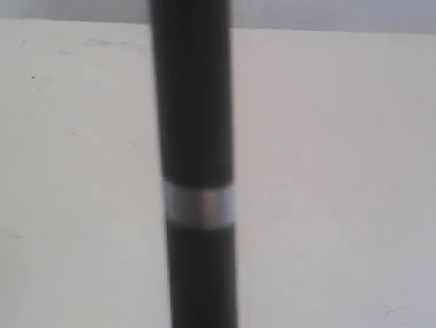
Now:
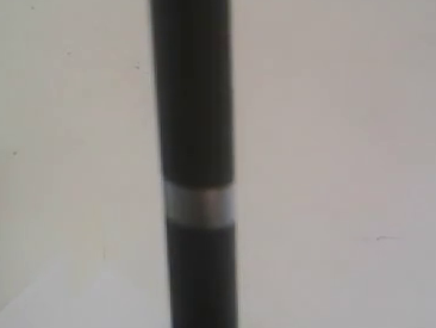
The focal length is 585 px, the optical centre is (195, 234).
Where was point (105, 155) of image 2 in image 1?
[107, 235]
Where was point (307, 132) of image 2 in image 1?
[311, 203]
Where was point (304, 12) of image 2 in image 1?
[305, 79]
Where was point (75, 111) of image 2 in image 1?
[78, 191]
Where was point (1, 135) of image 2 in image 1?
[5, 218]
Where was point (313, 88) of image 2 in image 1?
[316, 157]
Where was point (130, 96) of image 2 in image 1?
[132, 172]
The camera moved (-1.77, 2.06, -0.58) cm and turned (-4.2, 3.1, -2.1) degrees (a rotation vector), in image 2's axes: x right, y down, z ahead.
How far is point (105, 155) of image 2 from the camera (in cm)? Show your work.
Same point in image 1: (107, 235)
Lens distortion: small
Corrected for the turn = (107, 235) rotated by (4.2, -3.1, 2.1) degrees = (75, 188)
Shift in y = 188 - 155 = 33 px
Pixels from centre = 188 - 234 = -46 px
Depth = (focal length × move down - pixels from centre × move ahead) / shift = (585 × 2.06 - (-46) × (-0.58)) / 33 = (1205.1 - 26.68) / 33 = 1178.42 / 33 = 35.7 cm
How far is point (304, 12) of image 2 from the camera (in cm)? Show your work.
Same point in image 1: (305, 79)
Lens distortion: small
Corrected for the turn = (305, 79) rotated by (4.2, -3.1, 2.1) degrees = (281, 37)
Shift in y = 37 - 12 = 25 px
Pixels from centre = 37 - 234 = -197 px
Depth = (focal length × move down - pixels from centre × move ahead) / shift = (585 × 2.06 - (-197) × (-0.58)) / 25 = (1205.1 - 114.26) / 25 = 1090.84 / 25 = 43.6 cm
